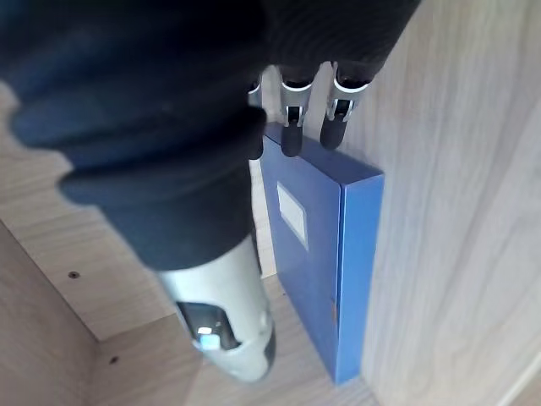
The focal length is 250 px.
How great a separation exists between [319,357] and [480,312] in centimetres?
28.4

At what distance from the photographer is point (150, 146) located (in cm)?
4.5

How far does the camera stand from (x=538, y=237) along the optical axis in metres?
0.103

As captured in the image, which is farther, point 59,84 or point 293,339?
point 293,339

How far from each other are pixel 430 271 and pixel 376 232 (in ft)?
0.173

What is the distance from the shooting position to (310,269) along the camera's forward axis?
30.5 centimetres

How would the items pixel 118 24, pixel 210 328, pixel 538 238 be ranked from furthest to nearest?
pixel 538 238 > pixel 210 328 > pixel 118 24

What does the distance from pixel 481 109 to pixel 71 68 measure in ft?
0.491

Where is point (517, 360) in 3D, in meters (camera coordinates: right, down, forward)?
(0.130, 0.075, 0.127)

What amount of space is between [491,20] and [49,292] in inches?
20.63

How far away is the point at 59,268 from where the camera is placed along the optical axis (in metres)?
0.372

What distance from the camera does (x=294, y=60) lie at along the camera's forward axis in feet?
0.209

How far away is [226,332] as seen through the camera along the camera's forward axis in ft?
0.214

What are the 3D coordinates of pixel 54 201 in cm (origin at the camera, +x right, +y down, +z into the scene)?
(-27.6, -1.6, 33.4)

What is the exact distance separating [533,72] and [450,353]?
16.8cm

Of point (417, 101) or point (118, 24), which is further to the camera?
point (417, 101)

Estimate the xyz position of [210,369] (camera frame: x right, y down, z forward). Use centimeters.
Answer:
(-8.0, 23.3, 38.1)

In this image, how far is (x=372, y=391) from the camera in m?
0.310

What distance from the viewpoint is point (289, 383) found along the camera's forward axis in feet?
1.164

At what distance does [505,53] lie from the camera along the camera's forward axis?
3.92 inches

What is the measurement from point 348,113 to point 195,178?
0.105 meters

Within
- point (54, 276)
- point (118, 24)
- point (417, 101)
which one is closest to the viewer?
point (118, 24)

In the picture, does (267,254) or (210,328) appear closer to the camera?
(210,328)
